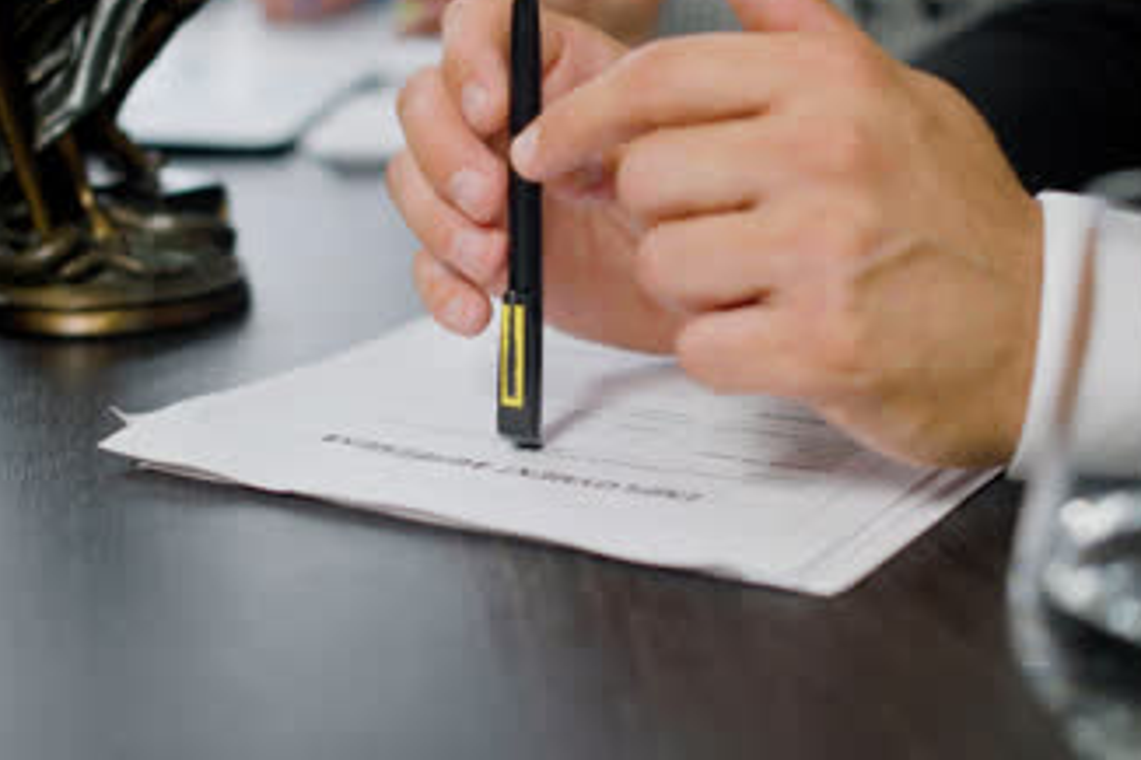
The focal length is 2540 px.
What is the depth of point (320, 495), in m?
0.69
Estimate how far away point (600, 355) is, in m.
0.83
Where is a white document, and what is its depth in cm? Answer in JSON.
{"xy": [589, 457], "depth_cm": 71.4}
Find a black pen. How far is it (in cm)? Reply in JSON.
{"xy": [523, 232], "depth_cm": 73.9}
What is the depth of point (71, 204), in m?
0.86
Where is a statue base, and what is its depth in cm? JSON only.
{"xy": [99, 316], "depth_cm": 84.7}
